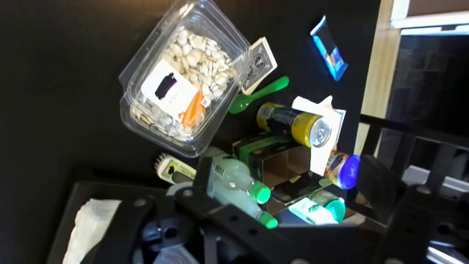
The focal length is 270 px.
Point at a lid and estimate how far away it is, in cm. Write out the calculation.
Position in the image: (259, 191)
Endpoints: (252, 186), (268, 199)
Span in pixels = √((268 - 252)² + (199 - 186)²) = 21 px
Actual span ≈ 3.1 cm
Distance from the camera = focal length · actual span / span in pixels = 270 · 3.1 / 21 = 39.9 cm
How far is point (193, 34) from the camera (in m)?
0.387
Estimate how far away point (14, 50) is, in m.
0.317
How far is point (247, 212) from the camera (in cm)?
44.2
